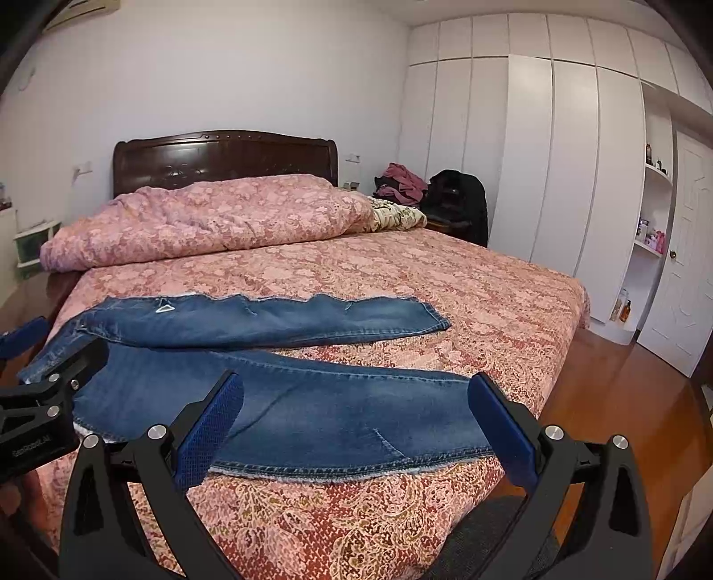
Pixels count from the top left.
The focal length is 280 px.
(1) Pixel (330, 240) is how far from the camera?
Solution: Roughly 45in
(2) Depth estimate for pixel (383, 159), please.
Solution: Roughly 104in
(3) Depth of pixel (346, 428) from the viewer?
Solution: Roughly 11in
(4) Give the 3D distance separating pixel (330, 240) and pixel (293, 242).
Solution: Roughly 7in
(5) What distance separates pixel (342, 529) from the camera?
Solution: Roughly 7in
(6) In terms of distance from the camera, does pixel (462, 475) exceed pixel (293, 242)? Write 1 for yes and 0 for no.
Solution: 0
